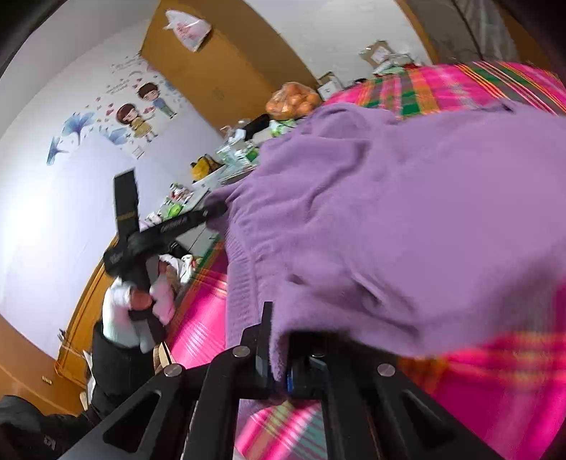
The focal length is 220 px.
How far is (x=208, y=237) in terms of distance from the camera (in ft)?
4.469

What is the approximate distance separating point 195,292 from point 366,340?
250 mm

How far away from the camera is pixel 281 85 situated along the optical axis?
127.4 centimetres

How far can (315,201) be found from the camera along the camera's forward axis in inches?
7.24

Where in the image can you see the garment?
(407, 221)

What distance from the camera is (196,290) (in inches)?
10.86

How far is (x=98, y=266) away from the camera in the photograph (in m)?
1.110

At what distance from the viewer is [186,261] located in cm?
115.3

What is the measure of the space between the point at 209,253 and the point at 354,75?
1.728 m

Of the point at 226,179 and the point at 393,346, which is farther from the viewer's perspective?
the point at 226,179

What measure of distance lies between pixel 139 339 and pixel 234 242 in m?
0.177

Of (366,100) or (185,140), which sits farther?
(185,140)

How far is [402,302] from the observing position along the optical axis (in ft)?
0.311

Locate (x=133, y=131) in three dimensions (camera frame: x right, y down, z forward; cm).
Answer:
(-119.1, -83.6, 134.4)

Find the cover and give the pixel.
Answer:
(496, 385)

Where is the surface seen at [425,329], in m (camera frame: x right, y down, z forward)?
(0.070, 0.046, 0.081)

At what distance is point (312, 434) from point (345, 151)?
21.6 centimetres

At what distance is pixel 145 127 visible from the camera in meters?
1.407
